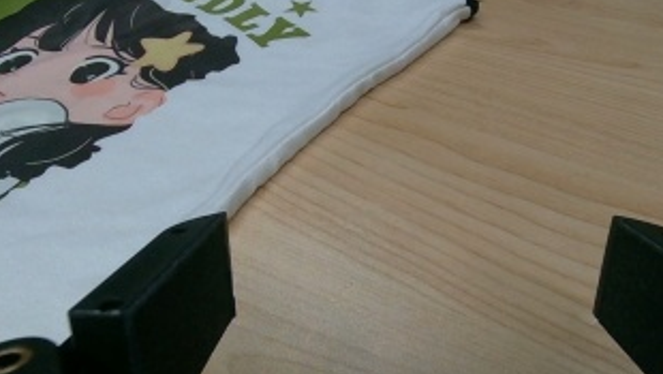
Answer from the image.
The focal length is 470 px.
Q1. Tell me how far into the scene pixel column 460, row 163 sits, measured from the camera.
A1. Close to 0.179 meters.

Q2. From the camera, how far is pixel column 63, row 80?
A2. 0.231 meters from the camera.

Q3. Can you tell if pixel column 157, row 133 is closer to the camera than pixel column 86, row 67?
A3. Yes.

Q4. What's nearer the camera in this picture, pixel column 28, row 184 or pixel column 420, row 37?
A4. Pixel column 28, row 184, I think.

